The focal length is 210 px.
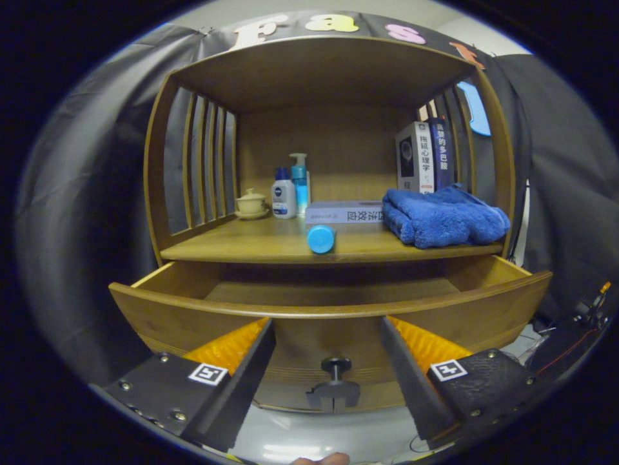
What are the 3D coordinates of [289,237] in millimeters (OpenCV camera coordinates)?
(-33, 10, 338)

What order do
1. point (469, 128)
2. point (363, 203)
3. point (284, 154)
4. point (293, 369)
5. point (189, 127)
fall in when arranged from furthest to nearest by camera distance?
point (284, 154), point (363, 203), point (189, 127), point (469, 128), point (293, 369)

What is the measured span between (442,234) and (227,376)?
27.2cm

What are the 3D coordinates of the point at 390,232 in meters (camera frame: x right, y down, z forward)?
(0.132, 0.000, 0.328)

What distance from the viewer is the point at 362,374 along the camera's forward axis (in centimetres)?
15.1

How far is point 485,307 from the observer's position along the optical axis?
0.131 metres

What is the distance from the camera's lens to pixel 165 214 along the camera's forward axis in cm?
31.1

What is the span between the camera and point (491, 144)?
0.563 m

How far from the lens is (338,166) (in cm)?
57.9

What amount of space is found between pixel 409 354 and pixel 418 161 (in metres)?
0.443

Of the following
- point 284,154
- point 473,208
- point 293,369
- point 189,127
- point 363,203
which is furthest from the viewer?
point 284,154

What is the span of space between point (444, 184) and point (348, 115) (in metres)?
0.372

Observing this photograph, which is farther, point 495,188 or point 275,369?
point 495,188

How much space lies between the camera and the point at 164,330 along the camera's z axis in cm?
16.8

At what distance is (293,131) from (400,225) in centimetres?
47.4

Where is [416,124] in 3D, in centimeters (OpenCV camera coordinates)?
(23.0, -28.3, 37.1)

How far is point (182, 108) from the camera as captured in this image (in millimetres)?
598

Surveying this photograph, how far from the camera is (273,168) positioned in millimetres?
594

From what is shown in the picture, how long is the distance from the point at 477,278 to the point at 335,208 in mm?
315

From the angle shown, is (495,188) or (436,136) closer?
(495,188)

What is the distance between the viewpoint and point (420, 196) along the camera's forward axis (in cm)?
33.3

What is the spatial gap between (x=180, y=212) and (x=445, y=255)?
0.820 metres

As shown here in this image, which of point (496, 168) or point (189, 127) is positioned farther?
point (189, 127)
